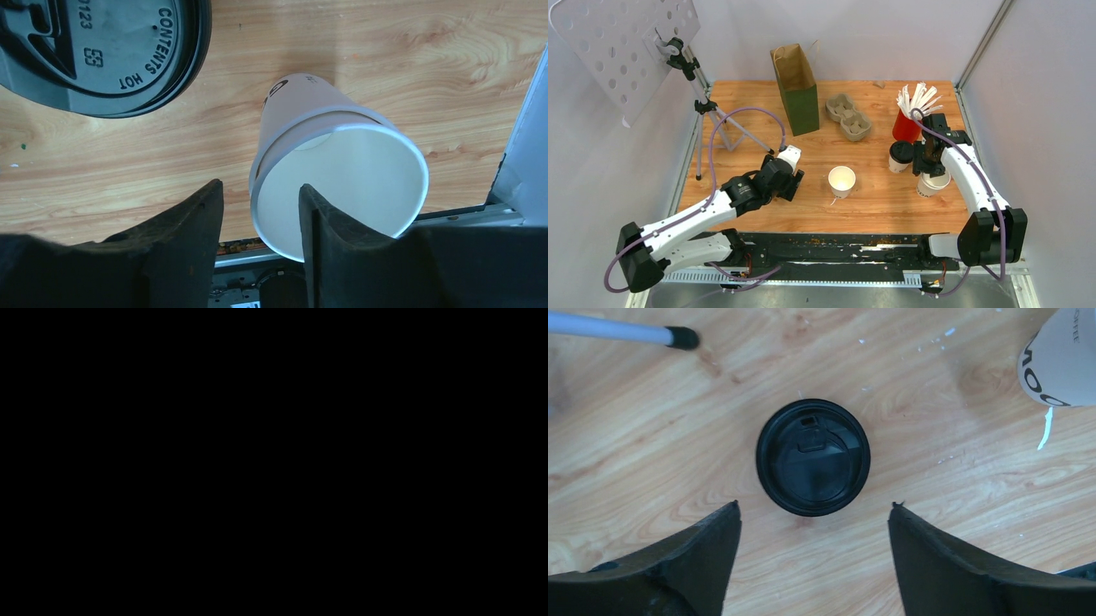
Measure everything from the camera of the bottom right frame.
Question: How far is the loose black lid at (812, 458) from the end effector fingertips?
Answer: Approximately 10.8 cm.

